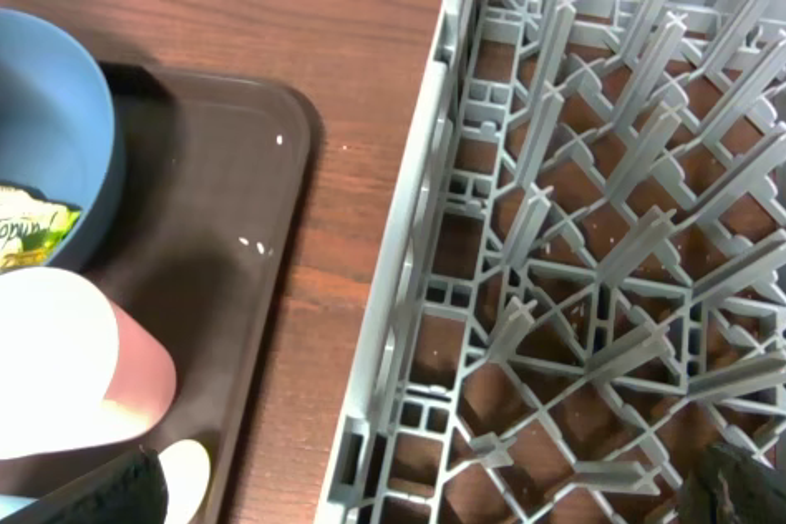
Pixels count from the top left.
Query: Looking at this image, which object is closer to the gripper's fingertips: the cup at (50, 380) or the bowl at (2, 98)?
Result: cup
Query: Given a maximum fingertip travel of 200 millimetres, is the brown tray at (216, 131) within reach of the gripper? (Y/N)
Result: N
